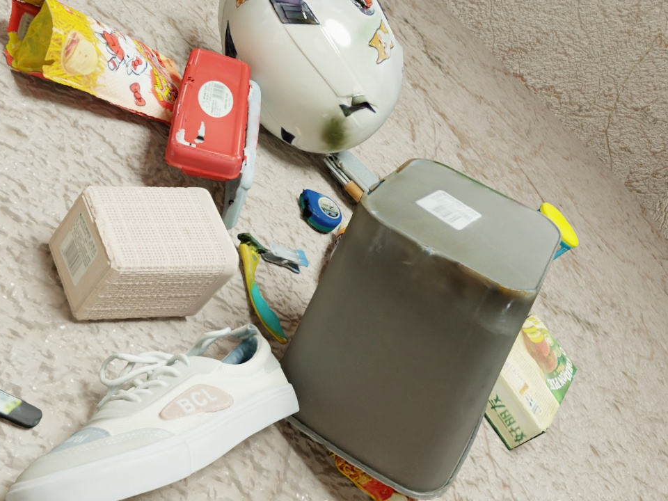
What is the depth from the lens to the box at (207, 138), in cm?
71.0
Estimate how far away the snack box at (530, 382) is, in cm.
92.1
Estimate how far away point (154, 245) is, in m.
0.476
